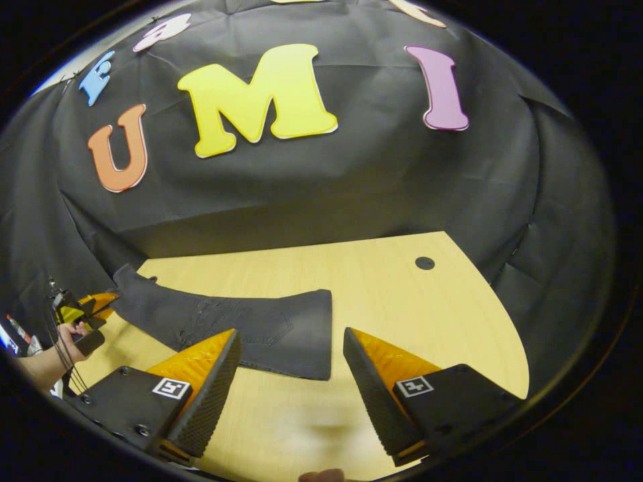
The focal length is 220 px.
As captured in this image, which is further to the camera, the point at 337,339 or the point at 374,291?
the point at 374,291

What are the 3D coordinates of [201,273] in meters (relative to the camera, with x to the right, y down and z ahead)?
(-0.364, 0.113, 0.580)

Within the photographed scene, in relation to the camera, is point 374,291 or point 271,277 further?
point 271,277

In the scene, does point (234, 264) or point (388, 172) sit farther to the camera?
point (234, 264)

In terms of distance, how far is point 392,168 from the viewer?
19.54 inches

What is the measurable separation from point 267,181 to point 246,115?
201 millimetres

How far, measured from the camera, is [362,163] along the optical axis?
0.486 m

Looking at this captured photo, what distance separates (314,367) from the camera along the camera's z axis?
12.37 inches

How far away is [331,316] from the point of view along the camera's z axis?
413mm

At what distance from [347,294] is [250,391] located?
31.3cm

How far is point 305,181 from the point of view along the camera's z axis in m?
0.510

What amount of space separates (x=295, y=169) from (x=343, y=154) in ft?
0.406

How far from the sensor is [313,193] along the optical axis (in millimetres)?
534

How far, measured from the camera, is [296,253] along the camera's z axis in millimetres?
630

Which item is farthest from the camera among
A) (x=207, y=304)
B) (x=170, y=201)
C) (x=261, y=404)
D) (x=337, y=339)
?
(x=170, y=201)

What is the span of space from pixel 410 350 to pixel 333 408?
0.178 metres

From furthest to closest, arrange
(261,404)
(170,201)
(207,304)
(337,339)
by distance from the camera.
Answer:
(170,201)
(207,304)
(337,339)
(261,404)

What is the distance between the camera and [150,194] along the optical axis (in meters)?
0.496

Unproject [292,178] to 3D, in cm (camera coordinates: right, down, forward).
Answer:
(-6.8, -17.5, 50.4)

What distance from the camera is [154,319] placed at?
1.278 feet

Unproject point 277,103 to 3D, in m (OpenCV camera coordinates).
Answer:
(-0.087, -0.365, 0.398)

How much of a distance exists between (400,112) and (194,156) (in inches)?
21.19

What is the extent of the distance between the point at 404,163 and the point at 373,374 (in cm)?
53.3
